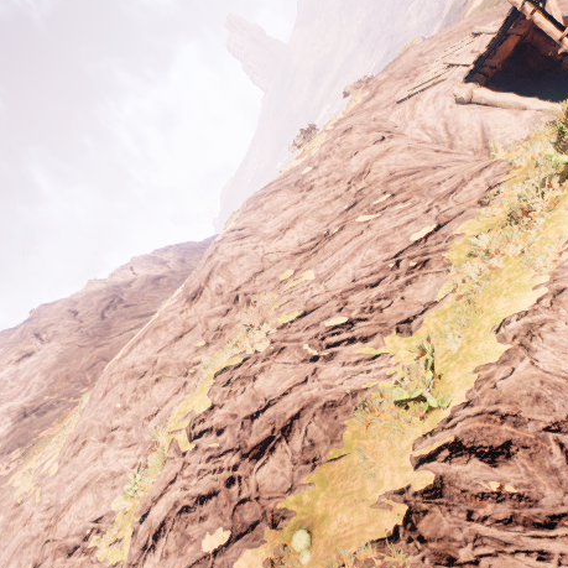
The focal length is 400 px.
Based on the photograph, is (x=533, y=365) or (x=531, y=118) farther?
(x=531, y=118)

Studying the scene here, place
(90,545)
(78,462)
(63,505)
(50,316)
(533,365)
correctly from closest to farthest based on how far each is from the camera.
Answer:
(533,365), (90,545), (63,505), (78,462), (50,316)

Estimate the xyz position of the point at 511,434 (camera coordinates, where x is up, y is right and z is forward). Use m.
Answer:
(-1.45, 2.17, 3.68)

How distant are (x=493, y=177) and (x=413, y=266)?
2.61m

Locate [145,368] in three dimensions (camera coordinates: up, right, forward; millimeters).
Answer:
(-2559, -4161, 11537)

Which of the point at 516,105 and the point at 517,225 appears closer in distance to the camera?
the point at 517,225

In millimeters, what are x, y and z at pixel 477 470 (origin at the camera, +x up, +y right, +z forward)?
(-1809, 1853, 3667)

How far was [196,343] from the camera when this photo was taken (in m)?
11.0

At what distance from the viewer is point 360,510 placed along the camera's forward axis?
409 cm

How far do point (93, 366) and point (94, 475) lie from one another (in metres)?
14.8

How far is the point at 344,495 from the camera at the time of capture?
4.54 m

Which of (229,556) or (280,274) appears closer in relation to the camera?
(229,556)

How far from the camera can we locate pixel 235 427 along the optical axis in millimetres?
6834

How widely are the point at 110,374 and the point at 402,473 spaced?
10.7m

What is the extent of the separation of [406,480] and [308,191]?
33.6ft

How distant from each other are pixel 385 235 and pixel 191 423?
5.78m

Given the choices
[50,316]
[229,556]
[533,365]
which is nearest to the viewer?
[533,365]

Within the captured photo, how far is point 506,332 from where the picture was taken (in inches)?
175

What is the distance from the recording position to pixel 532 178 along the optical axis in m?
7.19

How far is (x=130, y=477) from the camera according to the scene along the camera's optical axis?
338 inches

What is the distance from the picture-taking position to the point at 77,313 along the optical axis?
106 ft

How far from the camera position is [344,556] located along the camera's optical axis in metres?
3.58

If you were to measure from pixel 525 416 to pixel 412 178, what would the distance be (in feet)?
25.7
